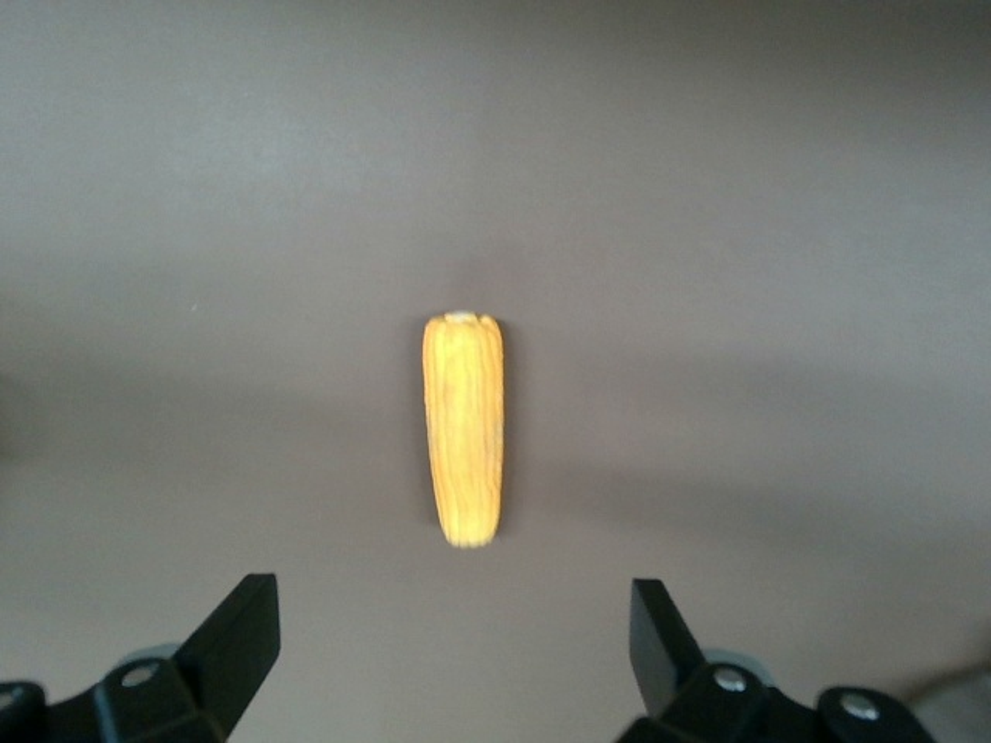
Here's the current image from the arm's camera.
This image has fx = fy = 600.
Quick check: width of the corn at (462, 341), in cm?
Close to 4.7 centimetres.
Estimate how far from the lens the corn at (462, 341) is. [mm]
It's roughly 364 millimetres from the lens.
